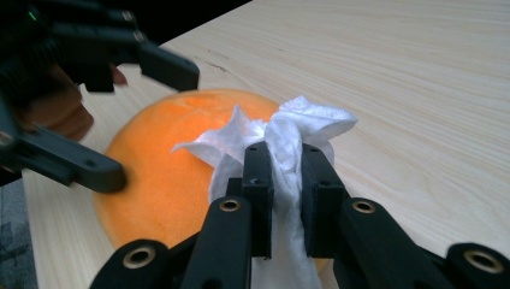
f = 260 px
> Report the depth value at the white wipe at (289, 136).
0.094 m.
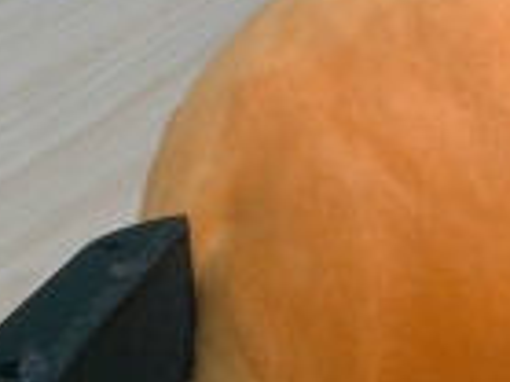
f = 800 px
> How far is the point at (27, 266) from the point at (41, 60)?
0.088 m.
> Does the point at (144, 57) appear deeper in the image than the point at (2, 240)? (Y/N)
Y.
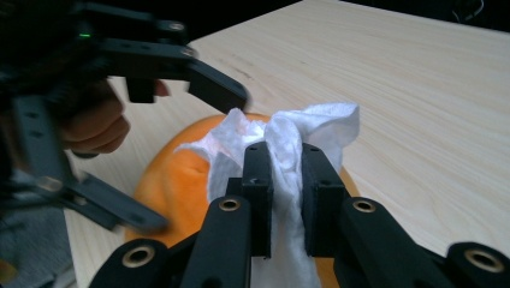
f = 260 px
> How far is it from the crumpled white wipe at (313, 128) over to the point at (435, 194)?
0.171 m.
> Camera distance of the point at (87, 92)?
0.161 m.
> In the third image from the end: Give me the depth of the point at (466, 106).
0.227 m.
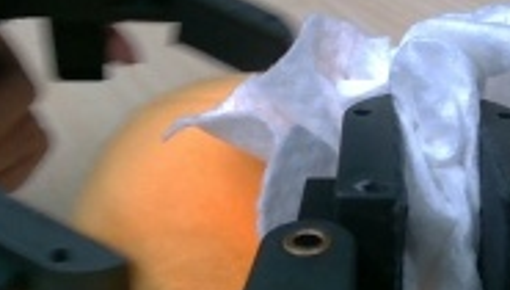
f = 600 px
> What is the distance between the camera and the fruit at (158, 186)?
0.131 m.
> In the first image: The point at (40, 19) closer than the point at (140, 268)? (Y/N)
N.
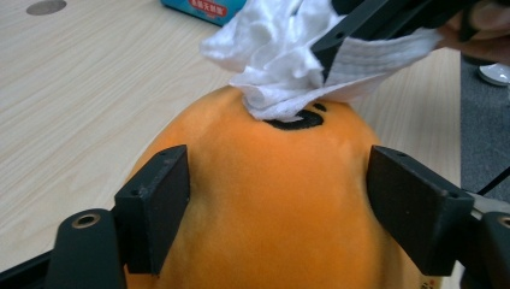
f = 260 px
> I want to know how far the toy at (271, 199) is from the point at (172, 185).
0.031 m.
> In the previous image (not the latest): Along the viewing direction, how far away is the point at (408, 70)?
0.093 m.
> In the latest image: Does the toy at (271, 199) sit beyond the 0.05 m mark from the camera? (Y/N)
Y.
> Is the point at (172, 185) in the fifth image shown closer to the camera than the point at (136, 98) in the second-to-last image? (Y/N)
Y.
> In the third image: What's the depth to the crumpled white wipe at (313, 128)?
0.098 m.
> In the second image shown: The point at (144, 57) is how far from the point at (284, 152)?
0.181 m.
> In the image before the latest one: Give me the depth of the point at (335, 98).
0.108 m.
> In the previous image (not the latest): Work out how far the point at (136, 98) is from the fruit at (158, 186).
0.226 m.
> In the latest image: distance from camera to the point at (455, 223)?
0.064 m.
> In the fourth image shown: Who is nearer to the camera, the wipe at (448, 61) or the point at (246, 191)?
The wipe at (448, 61).
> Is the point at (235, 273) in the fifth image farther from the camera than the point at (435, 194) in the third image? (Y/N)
N.
